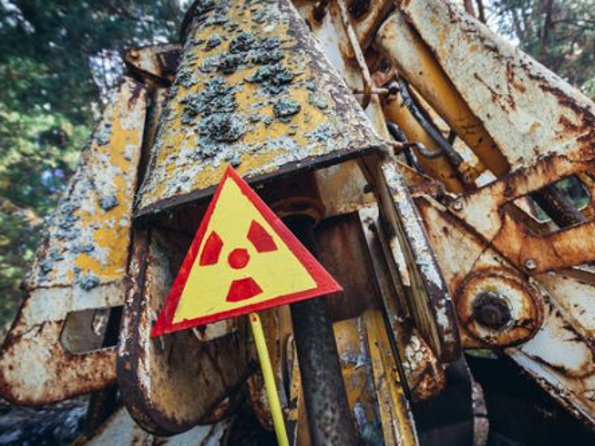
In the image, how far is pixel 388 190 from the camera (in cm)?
97

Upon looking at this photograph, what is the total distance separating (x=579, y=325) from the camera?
1.06m

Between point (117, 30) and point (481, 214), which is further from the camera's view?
point (117, 30)

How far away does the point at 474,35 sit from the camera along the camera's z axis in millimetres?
1336

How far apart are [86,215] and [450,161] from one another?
2.07 m

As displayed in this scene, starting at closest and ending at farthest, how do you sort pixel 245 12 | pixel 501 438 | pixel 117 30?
pixel 245 12 < pixel 501 438 < pixel 117 30

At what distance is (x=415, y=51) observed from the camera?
157cm

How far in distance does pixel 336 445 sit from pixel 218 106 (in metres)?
1.24

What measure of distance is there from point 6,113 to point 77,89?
3.85 ft

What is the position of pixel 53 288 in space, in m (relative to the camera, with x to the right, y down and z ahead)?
(-0.99, 0.28, 1.54)

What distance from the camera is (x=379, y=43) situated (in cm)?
168

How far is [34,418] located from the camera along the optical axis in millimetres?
2730

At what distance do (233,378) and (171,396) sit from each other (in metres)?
0.39

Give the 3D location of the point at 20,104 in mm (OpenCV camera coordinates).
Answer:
(-4588, -1993, 6551)

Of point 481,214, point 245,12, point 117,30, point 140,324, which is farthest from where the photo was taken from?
point 117,30

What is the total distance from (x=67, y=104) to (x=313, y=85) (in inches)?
308

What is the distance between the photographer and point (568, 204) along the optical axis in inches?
58.9

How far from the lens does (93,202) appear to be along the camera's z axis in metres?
1.70

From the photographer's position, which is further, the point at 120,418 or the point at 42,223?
the point at 42,223

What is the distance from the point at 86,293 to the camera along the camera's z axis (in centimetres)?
154

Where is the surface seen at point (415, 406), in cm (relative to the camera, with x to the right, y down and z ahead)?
(81, 124, 207)

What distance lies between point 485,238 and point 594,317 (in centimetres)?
48

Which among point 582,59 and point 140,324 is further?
point 582,59
